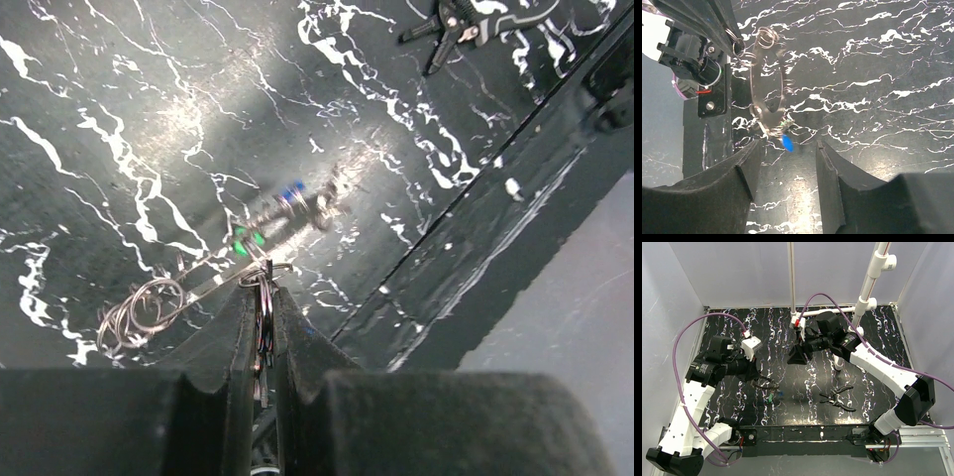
the spot at pixel (497, 305) depth value:
45cm
the spot at pixel (598, 31) observed depth:
47cm
the spot at pixel (600, 375) depth:
50cm
camera range to the spot at pixel (384, 323):
41cm
